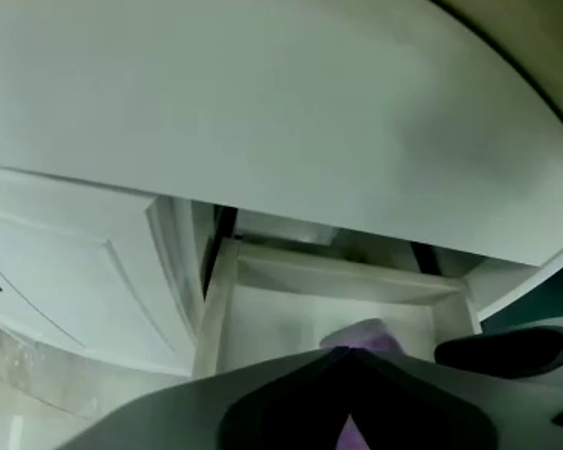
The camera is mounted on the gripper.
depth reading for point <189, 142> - 7.6 cm
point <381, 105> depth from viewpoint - 6.0 cm
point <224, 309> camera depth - 14.6 cm
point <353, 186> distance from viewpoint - 8.4 cm
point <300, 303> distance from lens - 21.1 cm
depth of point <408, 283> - 18.4 cm
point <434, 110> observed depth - 5.8 cm
